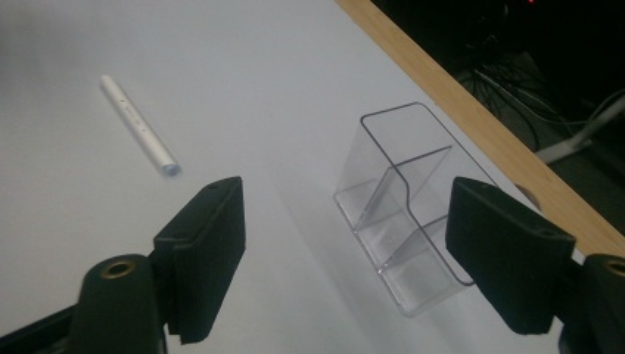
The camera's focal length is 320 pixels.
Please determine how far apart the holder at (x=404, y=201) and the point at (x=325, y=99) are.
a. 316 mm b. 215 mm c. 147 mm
b
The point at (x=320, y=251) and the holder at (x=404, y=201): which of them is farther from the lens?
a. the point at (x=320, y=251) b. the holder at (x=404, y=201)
a
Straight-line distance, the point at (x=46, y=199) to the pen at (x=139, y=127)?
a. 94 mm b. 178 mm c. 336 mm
a
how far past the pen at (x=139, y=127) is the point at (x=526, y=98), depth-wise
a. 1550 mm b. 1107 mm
a
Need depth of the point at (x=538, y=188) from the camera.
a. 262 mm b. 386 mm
b
